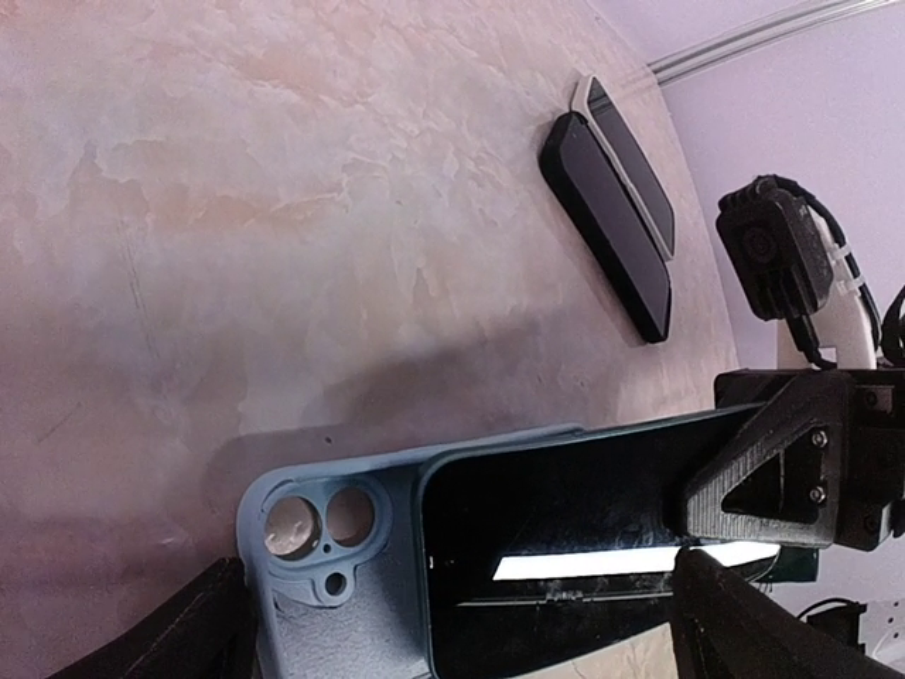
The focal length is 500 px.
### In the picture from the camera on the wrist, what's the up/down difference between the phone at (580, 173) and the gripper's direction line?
Offset is 0.056 metres up.

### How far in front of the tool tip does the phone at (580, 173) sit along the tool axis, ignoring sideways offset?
0.212 metres in the pointing direction.

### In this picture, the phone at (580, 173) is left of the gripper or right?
Right, as far as I can tell.

